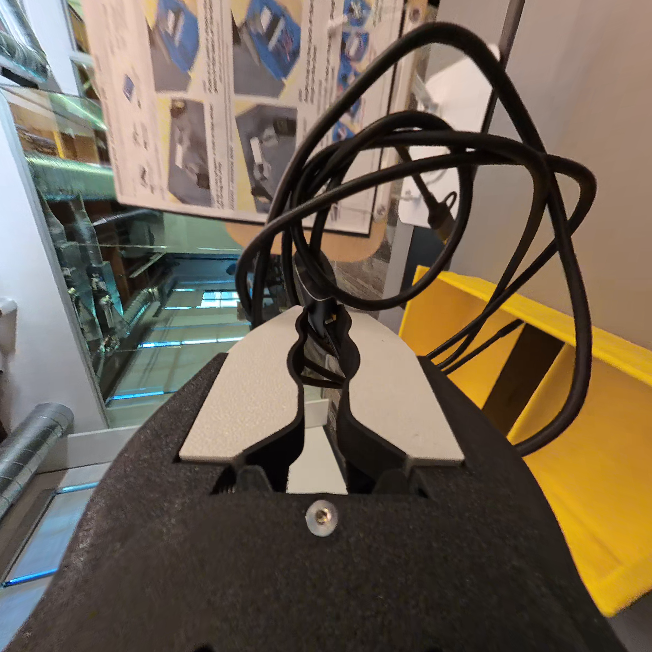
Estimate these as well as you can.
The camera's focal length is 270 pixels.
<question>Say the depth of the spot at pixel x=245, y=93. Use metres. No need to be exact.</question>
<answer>about 0.34 m</answer>
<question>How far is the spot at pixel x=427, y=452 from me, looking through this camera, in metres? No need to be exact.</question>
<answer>about 0.06 m</answer>
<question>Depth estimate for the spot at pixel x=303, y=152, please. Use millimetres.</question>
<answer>about 92 mm</answer>
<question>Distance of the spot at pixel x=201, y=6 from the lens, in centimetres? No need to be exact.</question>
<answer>about 31 cm</answer>
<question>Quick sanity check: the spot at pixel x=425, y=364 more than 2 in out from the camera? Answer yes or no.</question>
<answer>yes</answer>
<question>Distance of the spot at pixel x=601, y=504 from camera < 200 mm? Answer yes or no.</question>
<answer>no</answer>
